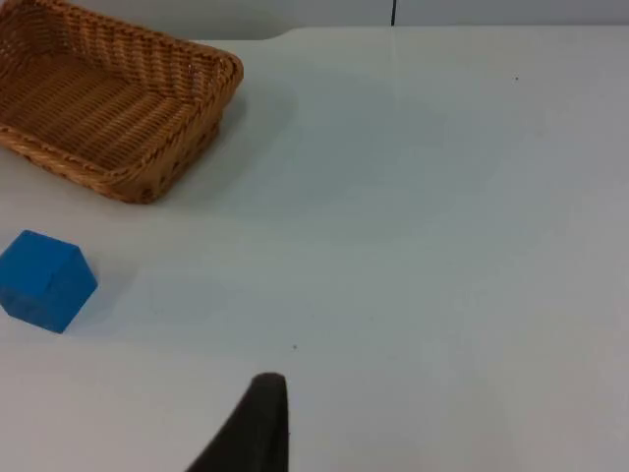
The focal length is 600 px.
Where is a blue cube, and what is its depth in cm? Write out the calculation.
Pixel: (44, 278)
Edge pixels: (29, 323), (60, 240)
Size in pixels = √((60 − 29)² + (323 − 240)²) = 89 px
True size ≈ 6.7 cm
Distance = focal length × true size / size in pixels = 600 × 6.7 / 89 = 45.2 cm
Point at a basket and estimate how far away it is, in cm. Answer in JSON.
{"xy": [186, 147], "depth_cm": 52.6}
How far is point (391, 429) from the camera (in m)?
0.399
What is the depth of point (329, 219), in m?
0.522
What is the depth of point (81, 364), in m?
0.430
